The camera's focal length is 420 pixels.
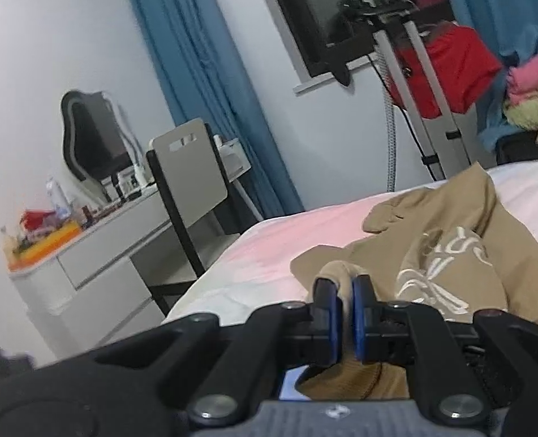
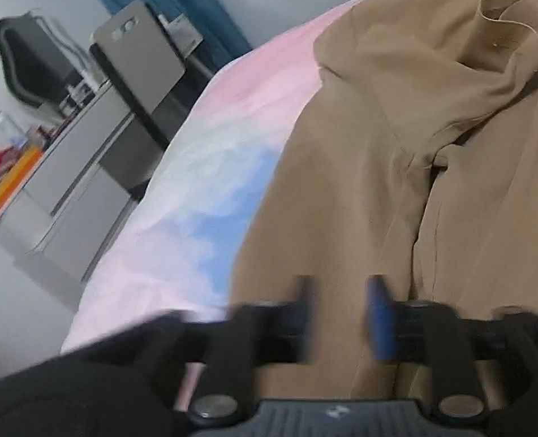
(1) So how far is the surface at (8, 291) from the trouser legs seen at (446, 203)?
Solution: 59.0 inches or so.
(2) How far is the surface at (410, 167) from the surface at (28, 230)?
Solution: approx 45.1 inches
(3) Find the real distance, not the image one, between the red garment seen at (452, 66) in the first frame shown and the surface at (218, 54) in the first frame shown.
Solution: It comes to 44.9 inches.
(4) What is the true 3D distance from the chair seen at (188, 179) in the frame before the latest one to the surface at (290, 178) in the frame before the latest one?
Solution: About 26.8 inches.
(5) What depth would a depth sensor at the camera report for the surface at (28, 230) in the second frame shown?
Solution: Close to 42.2 inches.
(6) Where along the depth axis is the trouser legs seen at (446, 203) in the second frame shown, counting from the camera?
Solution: Roughly 8.1 inches.
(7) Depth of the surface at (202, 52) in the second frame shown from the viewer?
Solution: About 70.1 inches.
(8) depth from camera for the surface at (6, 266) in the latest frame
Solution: Around 50.4 inches.
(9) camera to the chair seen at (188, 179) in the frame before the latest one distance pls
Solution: Roughly 59.8 inches from the viewpoint.
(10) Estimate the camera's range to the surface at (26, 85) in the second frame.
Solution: The depth is 54.7 inches.
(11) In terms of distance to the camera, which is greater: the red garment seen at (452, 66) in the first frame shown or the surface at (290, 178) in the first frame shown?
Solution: I think the surface at (290, 178) in the first frame shown.
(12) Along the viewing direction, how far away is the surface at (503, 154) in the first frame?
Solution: Depth: 42.6 inches.
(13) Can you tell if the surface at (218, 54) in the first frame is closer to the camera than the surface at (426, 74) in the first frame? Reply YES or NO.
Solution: NO
